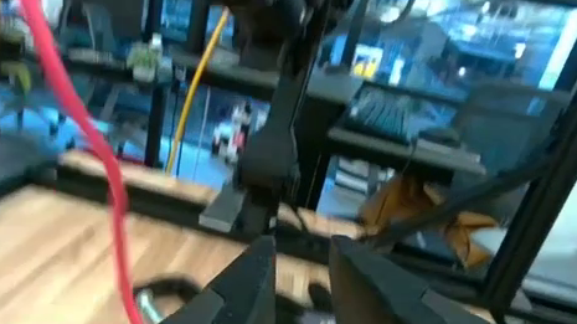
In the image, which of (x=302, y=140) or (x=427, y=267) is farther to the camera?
(x=302, y=140)

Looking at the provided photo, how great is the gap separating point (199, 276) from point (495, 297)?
41.8cm

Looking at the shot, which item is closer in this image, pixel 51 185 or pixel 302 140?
pixel 51 185

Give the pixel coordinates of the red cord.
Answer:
(124, 272)

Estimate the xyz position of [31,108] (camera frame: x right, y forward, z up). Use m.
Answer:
(-2.090, 3.113, 0.437)

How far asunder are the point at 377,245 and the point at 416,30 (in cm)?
300.2

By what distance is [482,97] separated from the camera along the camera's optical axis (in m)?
1.384

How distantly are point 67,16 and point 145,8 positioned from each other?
62.3 centimetres

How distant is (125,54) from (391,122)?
60.17 inches

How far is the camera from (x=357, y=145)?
93.2 cm

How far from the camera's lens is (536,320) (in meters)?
0.585

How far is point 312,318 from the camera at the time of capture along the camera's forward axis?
0.446 m

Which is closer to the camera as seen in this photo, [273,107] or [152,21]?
[273,107]

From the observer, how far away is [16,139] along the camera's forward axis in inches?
110.92

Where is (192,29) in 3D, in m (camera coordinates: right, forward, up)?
(-0.247, 1.030, 0.339)

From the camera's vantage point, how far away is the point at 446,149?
96.4 cm

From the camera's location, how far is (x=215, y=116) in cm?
343.8

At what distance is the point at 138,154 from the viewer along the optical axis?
279.2 centimetres
